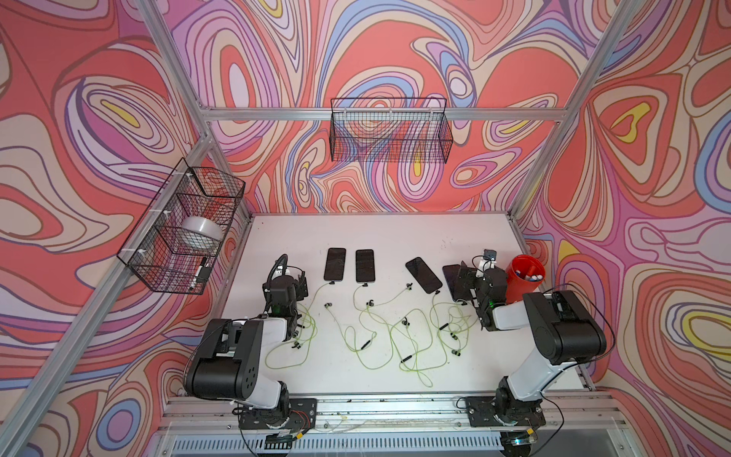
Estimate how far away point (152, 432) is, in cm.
71.5
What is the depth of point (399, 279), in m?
1.02
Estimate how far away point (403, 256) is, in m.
1.07
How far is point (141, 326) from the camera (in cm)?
69.2
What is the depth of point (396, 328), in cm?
90.7
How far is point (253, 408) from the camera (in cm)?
61.4
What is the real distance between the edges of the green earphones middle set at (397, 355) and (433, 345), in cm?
12.1
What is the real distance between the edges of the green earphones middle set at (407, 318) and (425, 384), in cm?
19.9
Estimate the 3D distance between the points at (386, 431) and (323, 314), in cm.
38.0
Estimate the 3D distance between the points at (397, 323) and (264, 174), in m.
0.76
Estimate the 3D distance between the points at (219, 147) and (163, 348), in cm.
66.8
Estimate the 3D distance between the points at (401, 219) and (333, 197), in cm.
31.6
